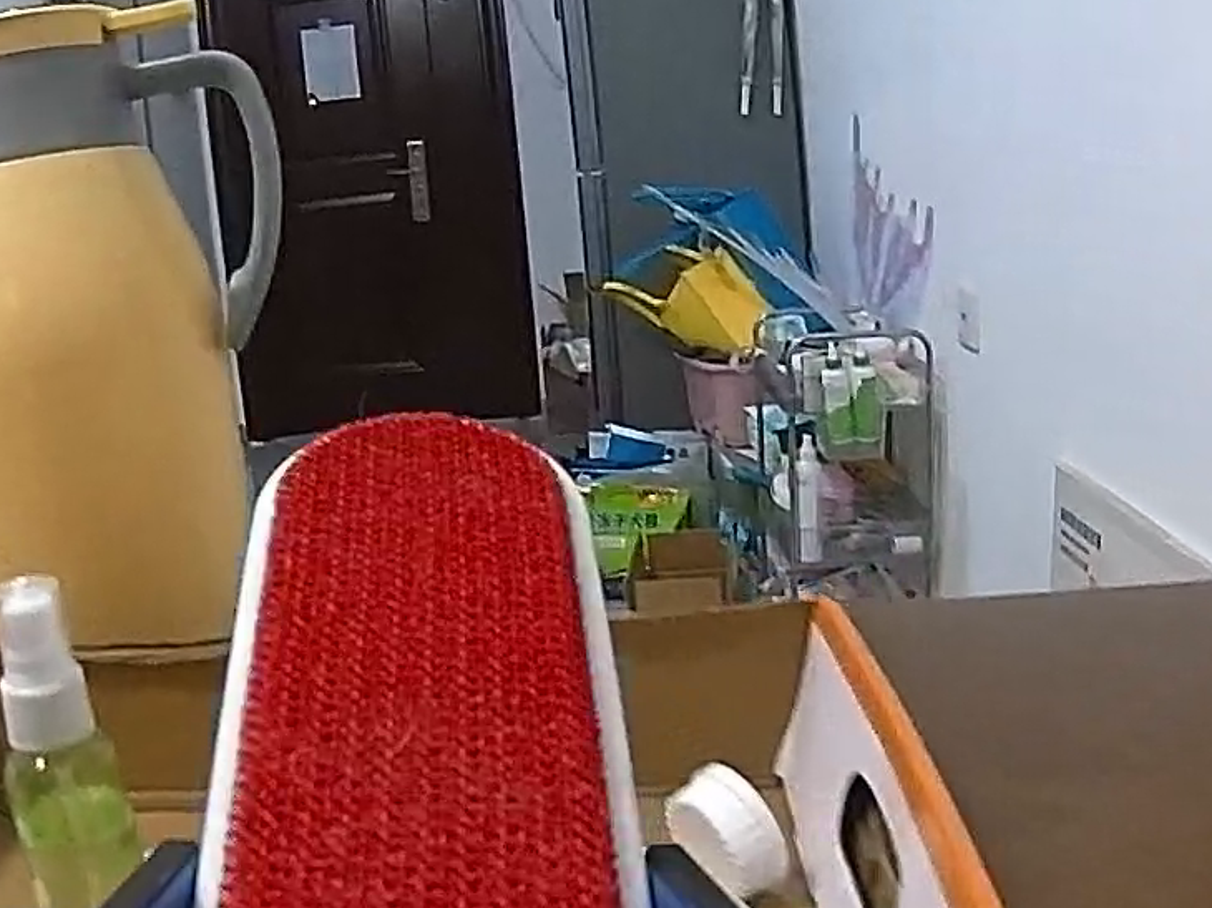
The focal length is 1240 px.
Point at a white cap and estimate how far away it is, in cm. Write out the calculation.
Pixel: (47, 688)
Edges: (16, 578), (56, 751)
Size in pixels = √((56 − 16)² + (751 − 578)²) = 178 px
Real size ≈ 4.5 cm
Distance = focal length × real size / size in pixels = 1240 × 4.5 / 178 = 31.3 cm
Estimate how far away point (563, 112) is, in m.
4.371
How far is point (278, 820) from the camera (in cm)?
13.2
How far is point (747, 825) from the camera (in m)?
0.341
